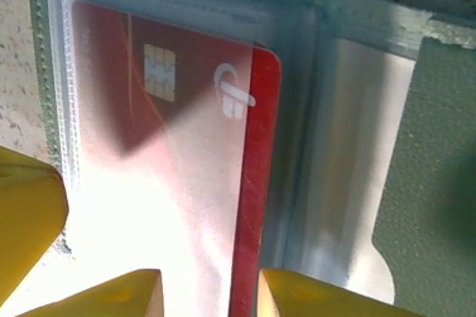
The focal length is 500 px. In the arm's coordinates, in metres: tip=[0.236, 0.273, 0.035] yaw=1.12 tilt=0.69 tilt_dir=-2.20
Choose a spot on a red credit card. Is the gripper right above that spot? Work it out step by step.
Red credit card: at (177, 157)
Going straight down, the gripper lands at: (247, 261)
Gap right in the image ≈ -0.019 m
Gap up in the image ≈ 0.019 m
Image right, in the arm's axes = (cos(yaw), sin(yaw)) = (cos(1.12), sin(1.12)) = (0.436, 0.900)
Image up, in the arm's axes = (-sin(yaw), cos(yaw)) = (-0.900, 0.436)
Move = gap right * image right + gap up * image up = -0.019 * (0.436, 0.900) + 0.019 * (-0.900, 0.436) = (-0.025, -0.009) m
Goal = tip + move = (0.236, 0.273) + (-0.025, -0.009) = (0.211, 0.264) m
Distance to move = sqrt((-0.025)^2 + (-0.009)^2) = 0.027 m
Lined up (within 0.02 m)? 0.027 >= 0.02, so no
